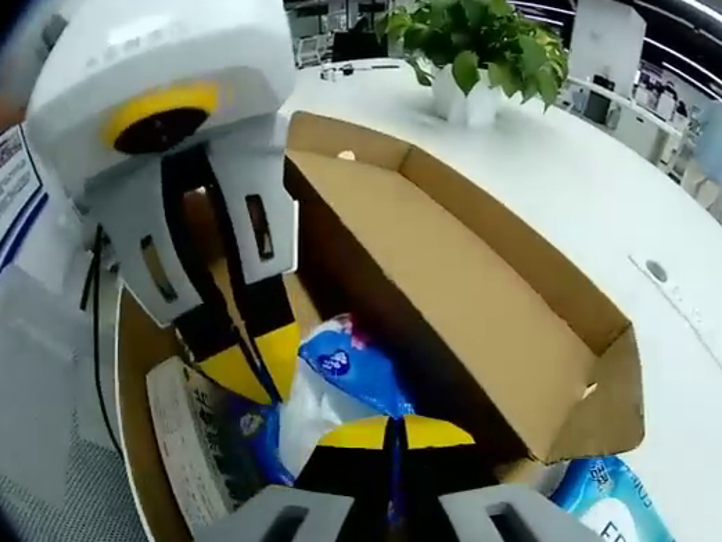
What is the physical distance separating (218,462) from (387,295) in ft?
0.407

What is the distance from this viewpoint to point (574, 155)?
0.432m

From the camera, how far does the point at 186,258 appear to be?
9.9 centimetres

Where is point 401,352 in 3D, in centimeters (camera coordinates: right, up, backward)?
(2.1, -4.3, -14.7)

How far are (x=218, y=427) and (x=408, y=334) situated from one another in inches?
4.76

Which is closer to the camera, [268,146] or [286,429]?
[268,146]

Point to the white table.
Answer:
(699, 293)

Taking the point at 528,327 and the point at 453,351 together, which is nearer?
the point at 453,351

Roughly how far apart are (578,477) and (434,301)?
0.132m

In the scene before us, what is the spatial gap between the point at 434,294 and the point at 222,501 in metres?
0.145

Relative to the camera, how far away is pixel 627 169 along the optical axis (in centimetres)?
41.9

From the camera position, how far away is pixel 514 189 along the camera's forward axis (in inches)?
13.43

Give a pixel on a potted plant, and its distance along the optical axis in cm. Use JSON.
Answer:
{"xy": [470, 49], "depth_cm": 35.6}

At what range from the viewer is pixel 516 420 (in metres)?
0.086

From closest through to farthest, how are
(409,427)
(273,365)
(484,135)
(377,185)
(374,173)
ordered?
(409,427), (273,365), (377,185), (374,173), (484,135)

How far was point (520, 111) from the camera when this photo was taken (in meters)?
0.614

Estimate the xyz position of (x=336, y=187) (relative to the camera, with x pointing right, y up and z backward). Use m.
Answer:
(-0.019, 0.061, -0.207)

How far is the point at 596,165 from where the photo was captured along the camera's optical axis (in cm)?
41.3

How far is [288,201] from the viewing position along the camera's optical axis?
4.36 inches
